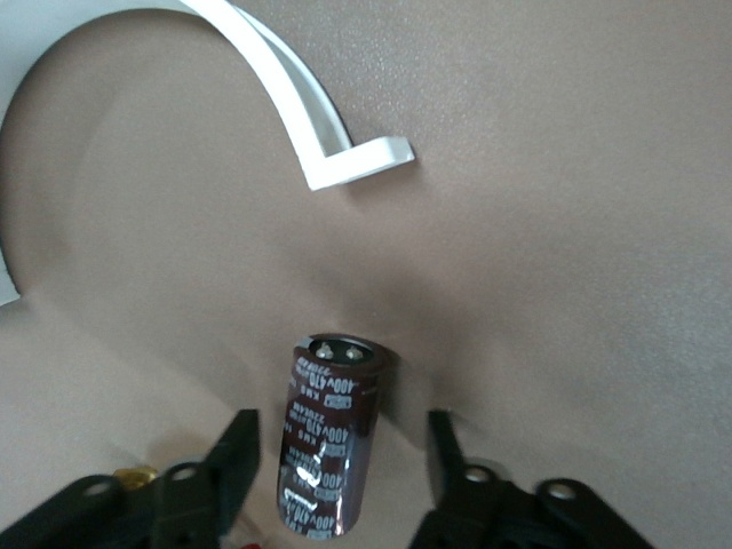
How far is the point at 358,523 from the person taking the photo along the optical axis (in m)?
0.172

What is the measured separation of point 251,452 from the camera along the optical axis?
0.149m

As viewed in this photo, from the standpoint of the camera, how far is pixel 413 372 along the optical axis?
6.02 inches

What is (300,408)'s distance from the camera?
136 mm

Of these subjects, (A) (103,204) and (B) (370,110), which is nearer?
(B) (370,110)

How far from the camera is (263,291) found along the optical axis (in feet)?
0.522

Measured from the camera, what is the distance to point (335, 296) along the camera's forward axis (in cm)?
15.3

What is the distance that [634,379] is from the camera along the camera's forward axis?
0.449ft

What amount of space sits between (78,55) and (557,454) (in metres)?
0.216

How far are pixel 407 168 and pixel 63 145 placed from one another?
0.429ft

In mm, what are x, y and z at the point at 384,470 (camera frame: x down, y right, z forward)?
(71, 6, 164)

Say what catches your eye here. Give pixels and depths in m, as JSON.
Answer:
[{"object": "dark brown electrolytic capacitor", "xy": [334, 383], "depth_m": 0.130}]

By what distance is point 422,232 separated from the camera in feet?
0.466

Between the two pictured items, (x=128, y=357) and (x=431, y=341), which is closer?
(x=431, y=341)

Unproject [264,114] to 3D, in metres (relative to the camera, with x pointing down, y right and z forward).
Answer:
(-0.054, -0.035, 0.145)

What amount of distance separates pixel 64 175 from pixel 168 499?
0.433 ft

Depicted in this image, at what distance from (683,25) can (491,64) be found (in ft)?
0.160

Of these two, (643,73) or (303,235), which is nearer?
(643,73)
